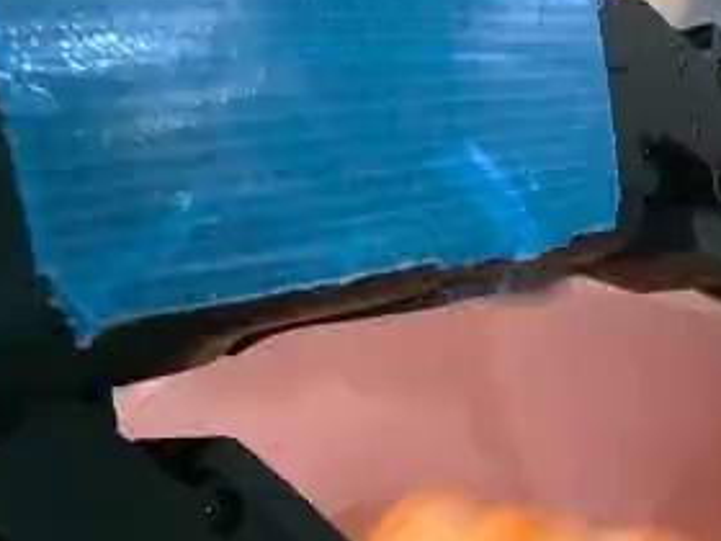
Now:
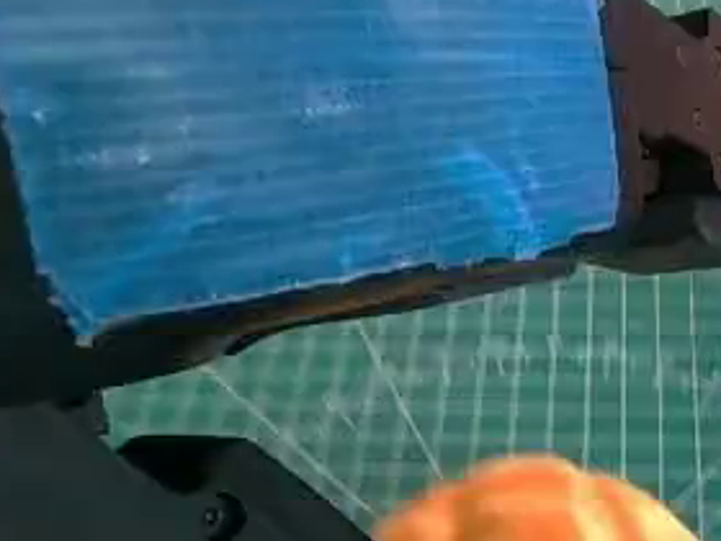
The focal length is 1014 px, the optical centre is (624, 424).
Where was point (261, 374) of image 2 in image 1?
out of view
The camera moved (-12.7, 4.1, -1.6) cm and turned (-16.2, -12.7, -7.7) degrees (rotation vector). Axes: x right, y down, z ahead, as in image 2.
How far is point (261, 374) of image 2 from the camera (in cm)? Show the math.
Match in image 1: out of view, so can't triangulate
Estimated depth ≈ 26.5 cm
